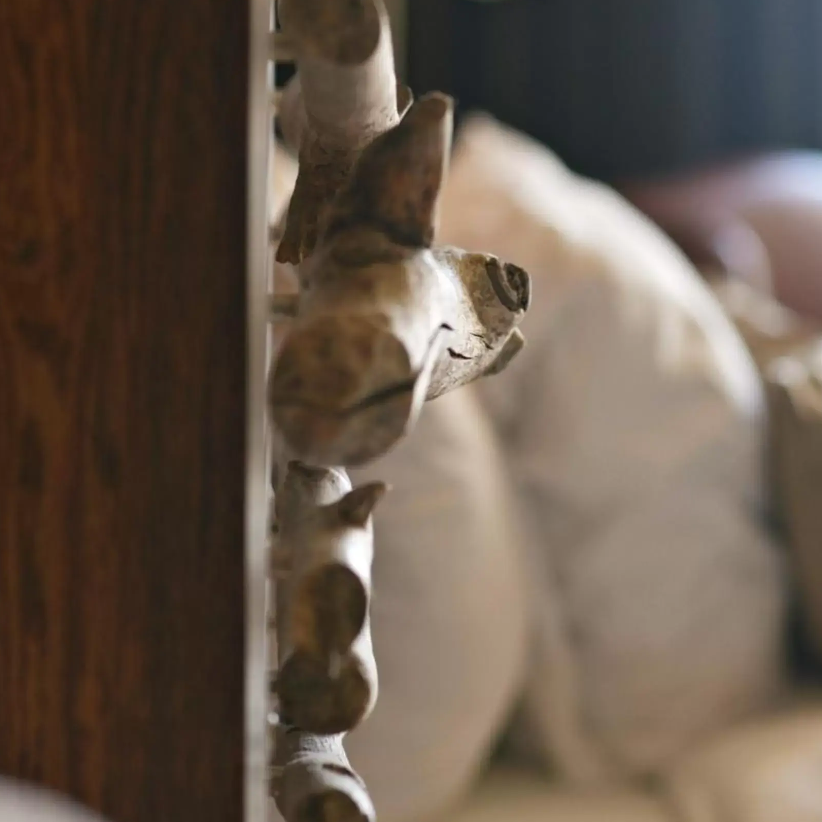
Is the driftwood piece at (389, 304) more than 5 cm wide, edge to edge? Yes
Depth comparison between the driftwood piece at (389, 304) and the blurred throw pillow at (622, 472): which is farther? The blurred throw pillow
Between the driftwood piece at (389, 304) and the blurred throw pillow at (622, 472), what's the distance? 25.5 in
